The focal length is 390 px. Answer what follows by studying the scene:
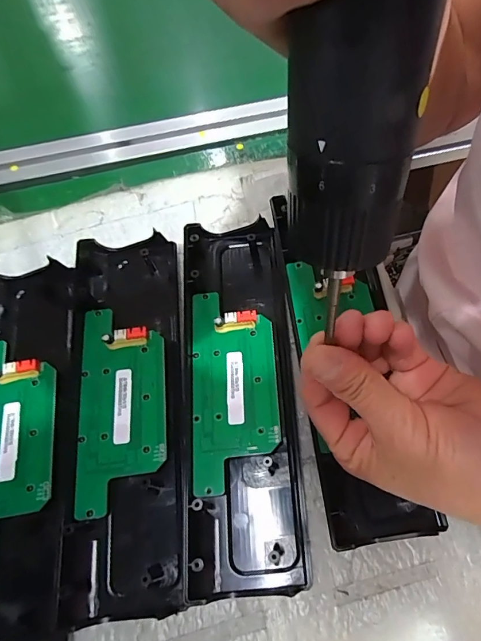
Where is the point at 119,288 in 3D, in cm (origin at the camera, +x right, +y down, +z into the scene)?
(-8.6, -1.8, 31.3)

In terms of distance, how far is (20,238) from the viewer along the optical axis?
0.352m

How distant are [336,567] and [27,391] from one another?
225 millimetres

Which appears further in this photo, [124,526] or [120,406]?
[120,406]

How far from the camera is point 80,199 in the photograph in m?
0.378

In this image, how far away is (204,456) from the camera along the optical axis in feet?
0.770

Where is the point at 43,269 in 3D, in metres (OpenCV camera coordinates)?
(-0.140, -0.031, 0.320)

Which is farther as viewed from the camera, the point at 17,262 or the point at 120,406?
the point at 17,262

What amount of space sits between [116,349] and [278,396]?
11.5 cm

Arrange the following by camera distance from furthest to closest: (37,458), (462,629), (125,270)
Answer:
1. (125,270)
2. (37,458)
3. (462,629)

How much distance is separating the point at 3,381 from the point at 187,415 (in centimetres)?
12.5

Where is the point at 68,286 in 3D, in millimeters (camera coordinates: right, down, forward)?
(-122, -19, 315)

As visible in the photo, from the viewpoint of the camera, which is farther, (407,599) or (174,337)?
(174,337)

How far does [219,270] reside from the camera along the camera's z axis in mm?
304

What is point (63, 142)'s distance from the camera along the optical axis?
41.0cm

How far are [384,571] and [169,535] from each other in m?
0.127

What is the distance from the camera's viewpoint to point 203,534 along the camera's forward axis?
21.7cm

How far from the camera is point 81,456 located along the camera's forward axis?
246 millimetres

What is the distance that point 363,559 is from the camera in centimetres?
20.3

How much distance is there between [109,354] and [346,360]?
0.597 feet

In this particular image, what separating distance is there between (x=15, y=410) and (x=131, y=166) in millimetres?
233

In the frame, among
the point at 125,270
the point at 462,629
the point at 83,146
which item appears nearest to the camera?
the point at 462,629

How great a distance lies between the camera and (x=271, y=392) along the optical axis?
250 millimetres
